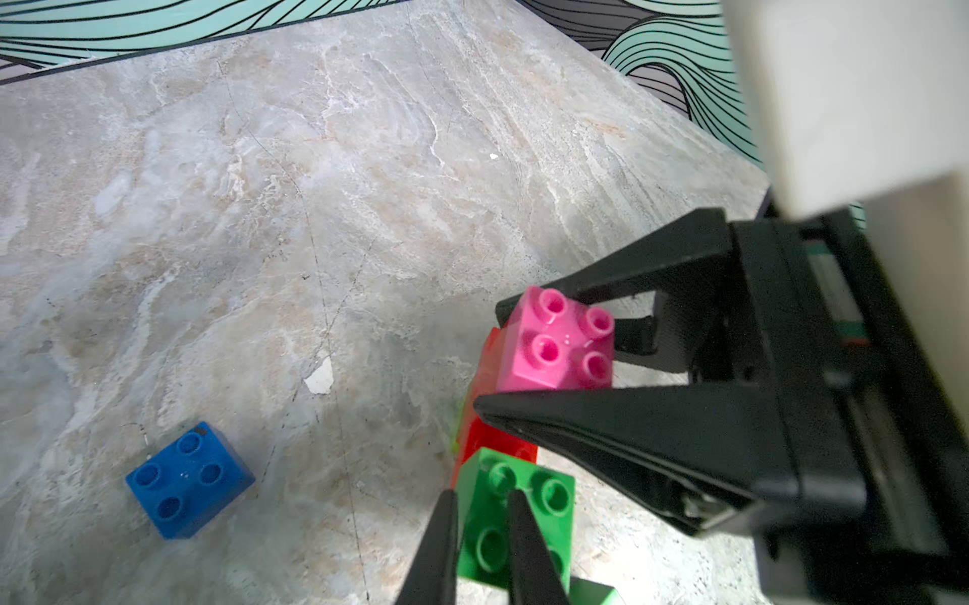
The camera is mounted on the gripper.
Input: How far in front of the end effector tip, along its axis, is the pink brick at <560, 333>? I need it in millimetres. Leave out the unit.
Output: 26
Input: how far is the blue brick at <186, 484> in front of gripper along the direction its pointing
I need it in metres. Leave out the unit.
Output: 0.032
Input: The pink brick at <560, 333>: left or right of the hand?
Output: right
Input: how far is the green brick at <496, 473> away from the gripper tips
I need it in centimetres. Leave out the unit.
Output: 0.9
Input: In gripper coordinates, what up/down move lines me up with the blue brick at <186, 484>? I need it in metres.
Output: down: 0.036
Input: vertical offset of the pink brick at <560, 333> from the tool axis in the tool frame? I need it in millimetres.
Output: up: 36
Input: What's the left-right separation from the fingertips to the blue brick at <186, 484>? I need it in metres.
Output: left: 0.121
